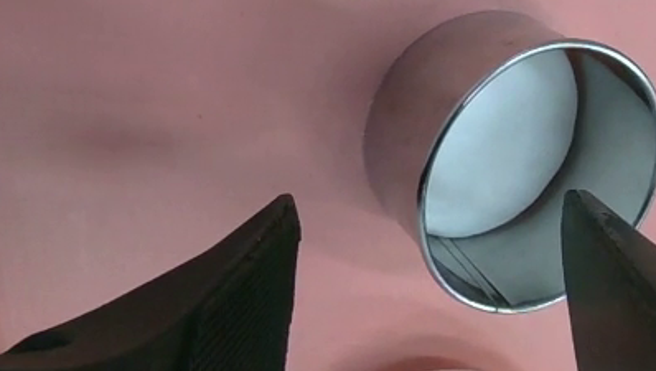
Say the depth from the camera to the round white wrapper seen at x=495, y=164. 19.5 centimeters
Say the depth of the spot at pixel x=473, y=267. 19.0 centimeters
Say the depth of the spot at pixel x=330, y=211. 19.0 centimeters
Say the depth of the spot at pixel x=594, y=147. 19.0 centimeters
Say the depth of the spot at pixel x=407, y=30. 17.3 centimeters
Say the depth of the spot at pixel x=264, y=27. 16.2 centimeters
